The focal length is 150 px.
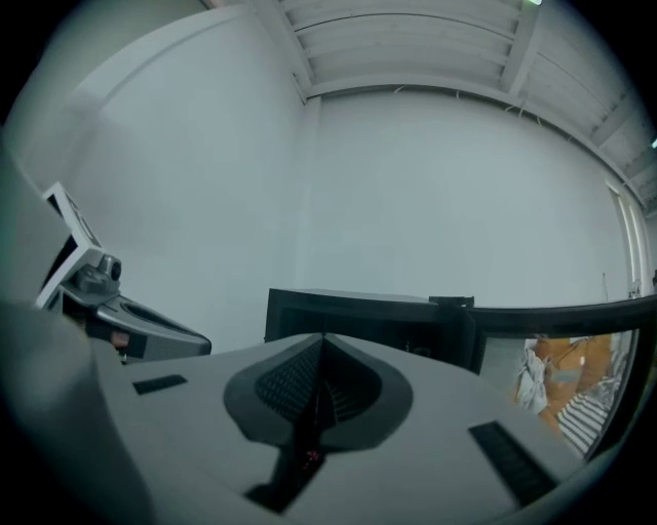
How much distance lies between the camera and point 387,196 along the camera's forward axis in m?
0.768

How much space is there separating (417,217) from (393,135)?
2.059 ft

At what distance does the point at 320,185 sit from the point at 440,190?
0.689 meters

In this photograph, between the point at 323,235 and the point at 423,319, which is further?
the point at 323,235

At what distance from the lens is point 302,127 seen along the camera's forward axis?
0.957 metres

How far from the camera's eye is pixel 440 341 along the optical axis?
0.219m

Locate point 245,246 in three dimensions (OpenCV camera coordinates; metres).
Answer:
(-0.366, -0.061, 0.633)

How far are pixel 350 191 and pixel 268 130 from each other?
23.50 inches

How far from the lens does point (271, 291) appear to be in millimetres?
318

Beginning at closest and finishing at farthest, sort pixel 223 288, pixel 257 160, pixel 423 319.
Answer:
pixel 423 319 → pixel 223 288 → pixel 257 160

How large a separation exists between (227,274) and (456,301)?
694 mm

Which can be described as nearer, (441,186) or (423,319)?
(423,319)

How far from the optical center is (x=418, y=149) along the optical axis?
76.7 cm

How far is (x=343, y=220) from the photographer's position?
80.5cm

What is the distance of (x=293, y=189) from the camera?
2.860 feet

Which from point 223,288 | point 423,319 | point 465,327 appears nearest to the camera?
point 465,327

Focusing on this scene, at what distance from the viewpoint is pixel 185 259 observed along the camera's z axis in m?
0.394

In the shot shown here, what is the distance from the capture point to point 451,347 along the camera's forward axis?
191 millimetres

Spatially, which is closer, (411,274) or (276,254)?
(411,274)

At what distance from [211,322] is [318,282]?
0.505 m

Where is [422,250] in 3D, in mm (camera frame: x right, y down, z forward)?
(450, -47, 680)

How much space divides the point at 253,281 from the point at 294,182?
24.85 inches

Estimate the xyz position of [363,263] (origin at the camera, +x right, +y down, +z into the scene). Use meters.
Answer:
(0.170, 0.013, 0.743)
